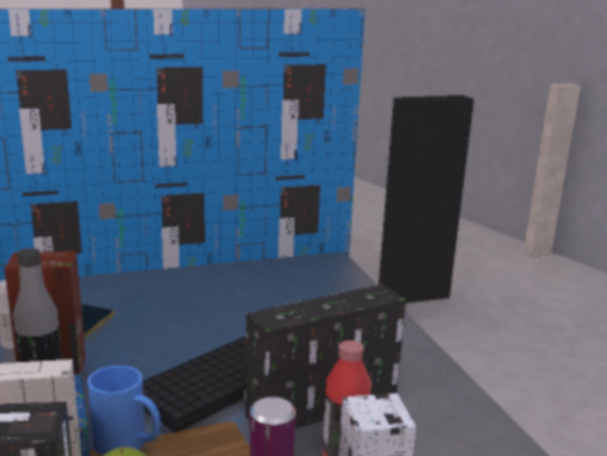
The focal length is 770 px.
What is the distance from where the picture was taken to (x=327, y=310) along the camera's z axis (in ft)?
3.463

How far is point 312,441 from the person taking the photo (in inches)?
41.29

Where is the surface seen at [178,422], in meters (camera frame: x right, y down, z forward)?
(-0.174, 0.270, 1.053)

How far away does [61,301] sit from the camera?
1.132 meters

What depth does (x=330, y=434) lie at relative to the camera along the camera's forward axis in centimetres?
98.2

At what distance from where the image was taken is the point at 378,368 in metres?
1.117

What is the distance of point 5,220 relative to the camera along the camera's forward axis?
4.776 ft

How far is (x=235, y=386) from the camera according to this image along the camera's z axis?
3.741 feet

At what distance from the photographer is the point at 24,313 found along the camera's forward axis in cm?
105.5

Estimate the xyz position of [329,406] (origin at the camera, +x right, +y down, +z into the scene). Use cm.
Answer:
(3.3, 22.9, 97.3)

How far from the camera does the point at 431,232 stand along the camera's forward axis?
111.73 inches

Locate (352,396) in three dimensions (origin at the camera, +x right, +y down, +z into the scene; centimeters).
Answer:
(6.1, 21.0, 95.2)
